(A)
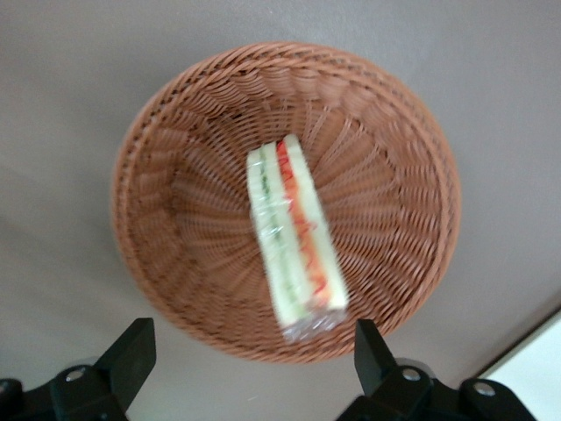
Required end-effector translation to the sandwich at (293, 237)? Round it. Along the gripper's own axes, the sandwich at (293, 237) is offset from the fingertips by 0.02 m to the right, 0.02 m up and 0.09 m forward.
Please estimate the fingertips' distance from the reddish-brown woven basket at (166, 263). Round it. Distance from the fingertips to the reddish-brown woven basket at (166, 263): 0.19 m.
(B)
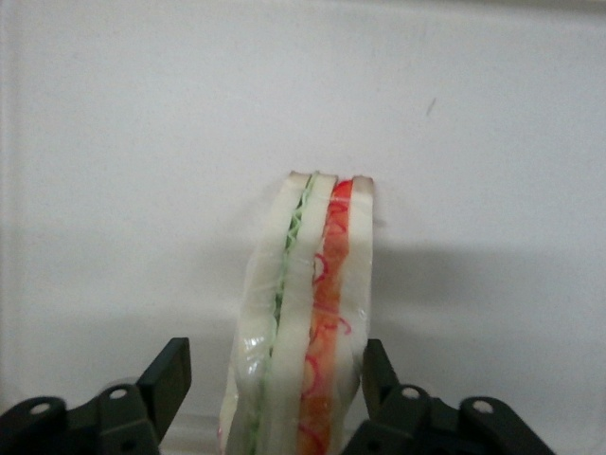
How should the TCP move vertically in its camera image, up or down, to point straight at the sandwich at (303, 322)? In the wrist camera image, pointing straight at the sandwich at (303, 322) requires the gripper to move up.
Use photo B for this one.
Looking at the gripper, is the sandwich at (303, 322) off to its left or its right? Compared with the jaws, the sandwich at (303, 322) is off to the right.
